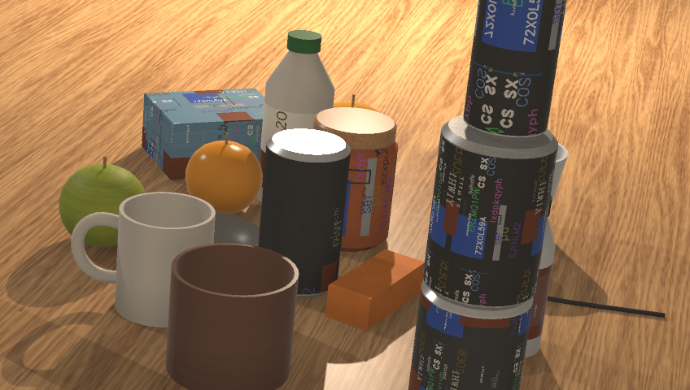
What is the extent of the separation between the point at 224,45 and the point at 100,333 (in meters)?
0.765

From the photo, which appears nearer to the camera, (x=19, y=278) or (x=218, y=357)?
(x=218, y=357)

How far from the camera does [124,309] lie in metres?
1.163

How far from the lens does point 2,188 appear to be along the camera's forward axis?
1378mm

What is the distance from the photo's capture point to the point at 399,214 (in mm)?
1409

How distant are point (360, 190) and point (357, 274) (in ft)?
0.338

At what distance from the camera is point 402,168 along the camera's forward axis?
1.519 m

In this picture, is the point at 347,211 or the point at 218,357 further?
the point at 347,211

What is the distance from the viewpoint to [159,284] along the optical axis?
1.143 m

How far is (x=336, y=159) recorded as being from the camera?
1187 millimetres

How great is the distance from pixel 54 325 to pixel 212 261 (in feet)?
0.429

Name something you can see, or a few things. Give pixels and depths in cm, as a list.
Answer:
- mug (146, 249): 113.5 cm
- can (305, 204): 119.1 cm

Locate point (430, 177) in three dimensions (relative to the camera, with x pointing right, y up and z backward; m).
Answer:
(0.083, 0.017, -1.503)

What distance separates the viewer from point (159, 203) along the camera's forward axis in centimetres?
119.2

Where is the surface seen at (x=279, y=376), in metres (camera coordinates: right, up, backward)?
(-0.046, -0.128, -1.084)

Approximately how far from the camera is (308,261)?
47.65 inches

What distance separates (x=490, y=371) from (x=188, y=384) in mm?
217

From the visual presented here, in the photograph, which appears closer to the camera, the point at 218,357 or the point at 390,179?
the point at 218,357
